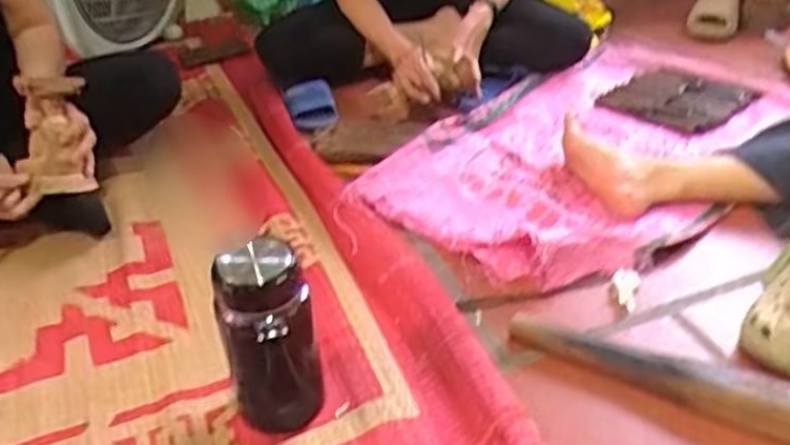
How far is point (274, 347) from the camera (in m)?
0.765
